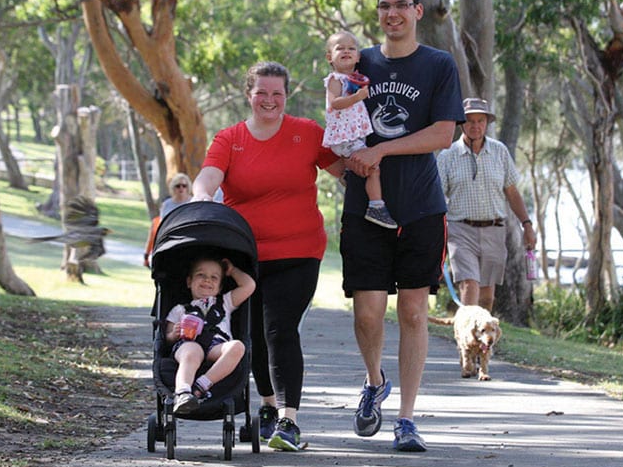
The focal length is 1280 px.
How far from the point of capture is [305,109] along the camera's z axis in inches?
1910

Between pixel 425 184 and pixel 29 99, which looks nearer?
pixel 425 184

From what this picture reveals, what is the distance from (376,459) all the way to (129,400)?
3.63 meters

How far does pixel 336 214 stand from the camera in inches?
1899

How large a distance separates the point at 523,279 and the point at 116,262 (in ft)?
69.3

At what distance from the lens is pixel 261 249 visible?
6.61 meters

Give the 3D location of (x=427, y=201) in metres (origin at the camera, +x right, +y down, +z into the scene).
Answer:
(0.61, -0.17, 6.69)

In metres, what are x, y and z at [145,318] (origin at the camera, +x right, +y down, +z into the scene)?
(-2.25, 1.15, 17.30)

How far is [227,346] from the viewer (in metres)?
6.32

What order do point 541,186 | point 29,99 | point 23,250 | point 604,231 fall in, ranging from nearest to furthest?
point 604,231 → point 23,250 → point 541,186 → point 29,99

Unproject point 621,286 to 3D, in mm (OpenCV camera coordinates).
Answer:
(5050, 863, 20773)

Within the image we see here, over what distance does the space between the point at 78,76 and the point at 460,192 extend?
119 ft

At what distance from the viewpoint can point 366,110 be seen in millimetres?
6610

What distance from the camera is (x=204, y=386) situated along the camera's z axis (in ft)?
20.5

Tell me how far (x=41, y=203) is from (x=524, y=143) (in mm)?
19405

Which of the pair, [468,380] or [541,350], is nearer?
[468,380]

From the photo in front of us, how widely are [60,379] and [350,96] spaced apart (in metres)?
4.80

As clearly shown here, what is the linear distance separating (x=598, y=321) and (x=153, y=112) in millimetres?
7452

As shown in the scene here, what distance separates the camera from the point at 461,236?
10.3 meters

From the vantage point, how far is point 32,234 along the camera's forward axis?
39.7m

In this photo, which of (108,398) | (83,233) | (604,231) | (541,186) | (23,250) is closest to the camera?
(108,398)

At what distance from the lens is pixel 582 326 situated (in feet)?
61.5

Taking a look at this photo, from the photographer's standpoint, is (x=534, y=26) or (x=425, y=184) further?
(x=534, y=26)
